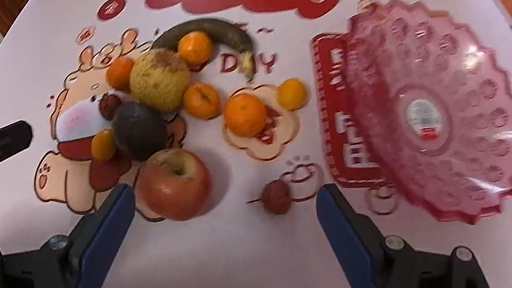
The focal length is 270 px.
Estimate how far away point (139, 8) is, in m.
0.412
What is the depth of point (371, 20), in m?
0.273
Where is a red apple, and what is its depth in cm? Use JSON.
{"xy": [176, 185], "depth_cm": 21.9}
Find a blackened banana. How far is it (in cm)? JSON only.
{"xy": [211, 32], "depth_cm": 33.3}
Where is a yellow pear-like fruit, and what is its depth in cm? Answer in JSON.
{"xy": [159, 79], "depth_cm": 26.9}
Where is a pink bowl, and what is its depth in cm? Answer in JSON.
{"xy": [442, 180], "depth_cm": 21.3}
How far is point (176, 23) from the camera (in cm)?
38.3
